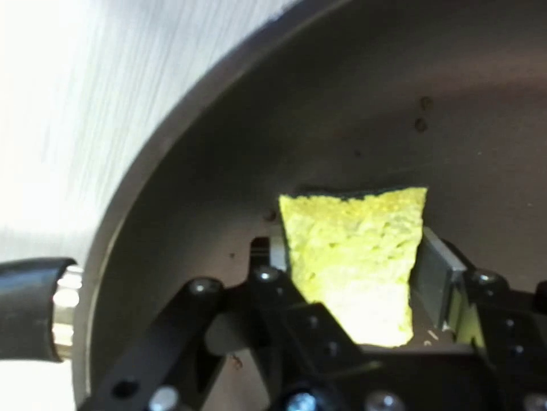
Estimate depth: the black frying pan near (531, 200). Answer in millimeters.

That's 159 mm.

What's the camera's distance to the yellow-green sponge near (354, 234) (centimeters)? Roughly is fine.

The yellow-green sponge near (354, 234) sits about 15 cm away.

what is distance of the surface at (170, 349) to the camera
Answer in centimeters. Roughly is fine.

Its depth is about 9 cm.

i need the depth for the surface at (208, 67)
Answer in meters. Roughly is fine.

I'd say 0.16 m.

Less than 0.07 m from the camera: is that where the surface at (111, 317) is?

no

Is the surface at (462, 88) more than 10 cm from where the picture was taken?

yes

